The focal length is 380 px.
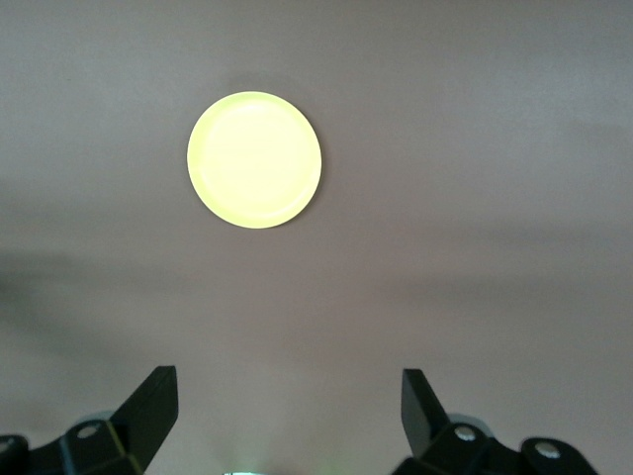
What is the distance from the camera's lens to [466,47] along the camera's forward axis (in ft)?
1.627

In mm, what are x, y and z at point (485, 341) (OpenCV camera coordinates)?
(259, 161, 595)

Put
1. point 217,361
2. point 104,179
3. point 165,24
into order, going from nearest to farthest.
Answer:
point 165,24
point 104,179
point 217,361

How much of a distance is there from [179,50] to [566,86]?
20.38 inches

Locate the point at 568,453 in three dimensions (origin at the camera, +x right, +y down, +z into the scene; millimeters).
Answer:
(62, 53, 94)

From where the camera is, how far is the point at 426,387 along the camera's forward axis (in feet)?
0.429

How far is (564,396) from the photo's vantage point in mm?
612

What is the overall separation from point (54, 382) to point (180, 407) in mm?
216

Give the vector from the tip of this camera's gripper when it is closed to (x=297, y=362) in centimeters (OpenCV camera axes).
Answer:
(-2.4, 13.9, 45.1)

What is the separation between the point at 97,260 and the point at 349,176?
0.406m

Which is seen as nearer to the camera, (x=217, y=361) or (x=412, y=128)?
(x=412, y=128)

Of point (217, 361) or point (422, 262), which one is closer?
point (422, 262)

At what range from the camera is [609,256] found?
0.556 metres

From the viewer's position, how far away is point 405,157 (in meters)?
0.533

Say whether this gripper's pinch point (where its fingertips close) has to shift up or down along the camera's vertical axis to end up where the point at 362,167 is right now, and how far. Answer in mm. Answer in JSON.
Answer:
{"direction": "up", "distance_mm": 160}

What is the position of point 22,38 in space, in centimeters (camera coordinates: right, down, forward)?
(-40.0, -27.1, 51.2)

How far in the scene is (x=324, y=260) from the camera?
573mm

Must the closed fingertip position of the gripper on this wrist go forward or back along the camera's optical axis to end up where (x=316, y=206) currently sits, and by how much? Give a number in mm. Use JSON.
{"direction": "forward", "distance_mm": 390}

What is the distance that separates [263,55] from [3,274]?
1.724 feet

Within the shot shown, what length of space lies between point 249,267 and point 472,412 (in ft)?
1.421

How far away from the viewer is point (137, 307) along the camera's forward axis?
0.601m

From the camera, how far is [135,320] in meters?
0.607

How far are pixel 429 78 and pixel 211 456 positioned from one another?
70.2 centimetres

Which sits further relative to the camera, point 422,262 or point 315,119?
point 422,262

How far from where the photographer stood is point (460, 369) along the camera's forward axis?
607 millimetres

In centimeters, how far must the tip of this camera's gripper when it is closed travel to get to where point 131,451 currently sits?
6.8

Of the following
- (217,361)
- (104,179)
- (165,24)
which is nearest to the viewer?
(165,24)
